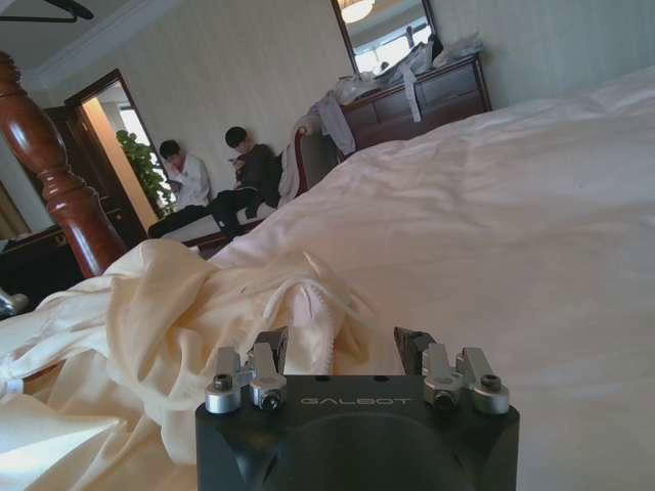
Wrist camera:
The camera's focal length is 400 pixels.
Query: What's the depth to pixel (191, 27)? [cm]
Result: About 369.7 centimetres.
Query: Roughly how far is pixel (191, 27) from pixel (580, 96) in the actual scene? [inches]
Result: About 143.9 inches.
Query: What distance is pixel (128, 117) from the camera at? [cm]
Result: About 451.4 centimetres.
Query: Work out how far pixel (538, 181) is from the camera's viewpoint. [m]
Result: About 0.518 metres.
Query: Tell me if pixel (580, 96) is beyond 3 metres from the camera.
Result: No.
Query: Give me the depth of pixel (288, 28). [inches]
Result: About 134.4 inches.
